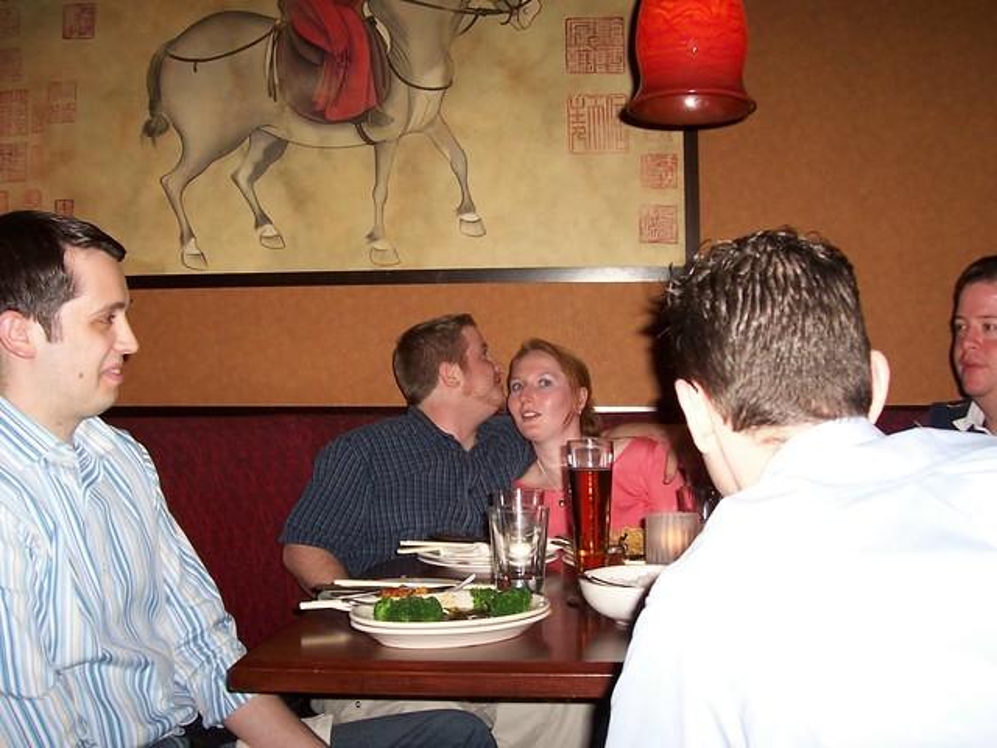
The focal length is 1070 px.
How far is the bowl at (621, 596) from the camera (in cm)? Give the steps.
Endpoints: (580, 575), (660, 575)
Physical size ≈ 11.2 cm
Size in pixels = 660 - 580 = 80 px
Distance from the camera = focal length · physical size / size in pixels = 1070 · 11.2 / 80 = 149.8 cm
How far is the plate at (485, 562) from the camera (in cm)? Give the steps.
Endpoints: (421, 563), (560, 555)
Physical size ≈ 24.2 cm
Size in pixels = √((560 - 421)² + (563 - 555)²) = 139 px
Distance from the camera = focal length · physical size / size in pixels = 1070 · 24.2 / 139 = 186.3 cm
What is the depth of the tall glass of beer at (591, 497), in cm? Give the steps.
Endpoints: (590, 437), (586, 571)
Physical size ≈ 23.3 cm
Size in pixels = √((590 - 586)² + (571 - 437)²) = 134 px
Distance from the camera = focal length · physical size / size in pixels = 1070 · 23.3 / 134 = 186.1 cm
